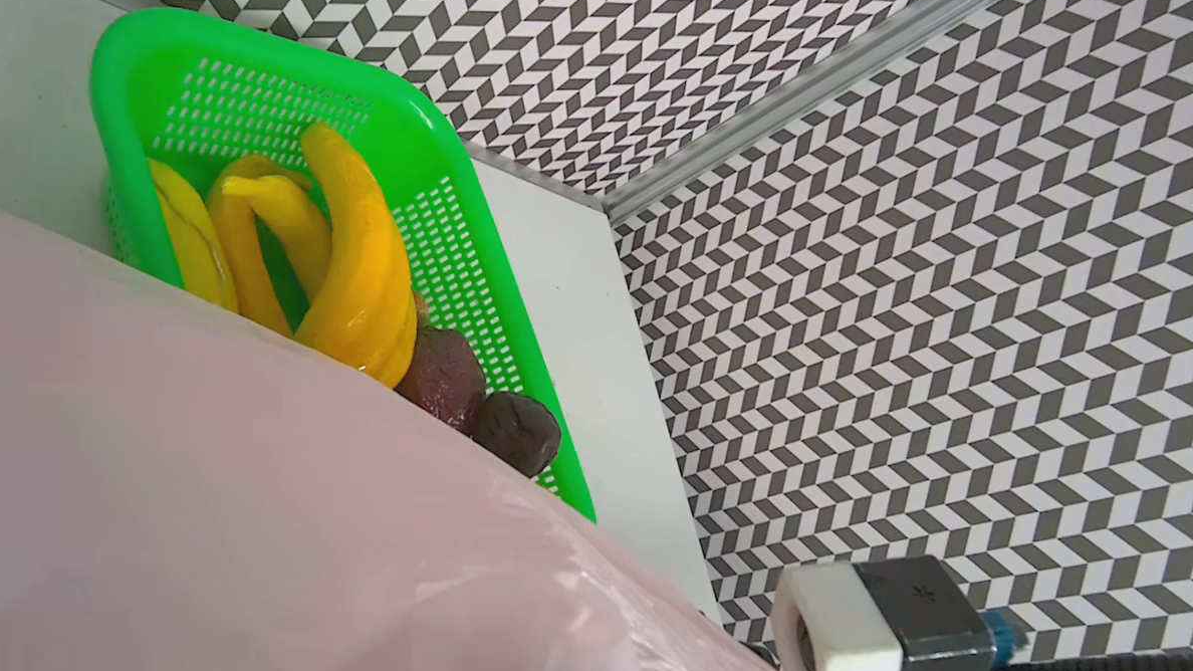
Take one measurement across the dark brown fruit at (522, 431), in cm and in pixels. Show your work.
Physical span ≈ 5.9 cm
Edge pixels: (481, 403), (555, 454)
Span in the image = √((555 - 481)² + (454 - 403)²) = 90 px
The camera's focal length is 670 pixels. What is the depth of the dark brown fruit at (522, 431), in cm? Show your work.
Depth = focal length × physical span / span in the image = 670 × 5.9 / 90 = 43.9 cm
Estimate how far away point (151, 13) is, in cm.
35.4
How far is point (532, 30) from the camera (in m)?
0.61
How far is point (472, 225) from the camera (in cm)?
50.4
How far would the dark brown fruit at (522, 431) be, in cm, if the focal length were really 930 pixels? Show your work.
Depth = focal length × physical span / span in the image = 930 × 5.9 / 90 = 61.0 cm
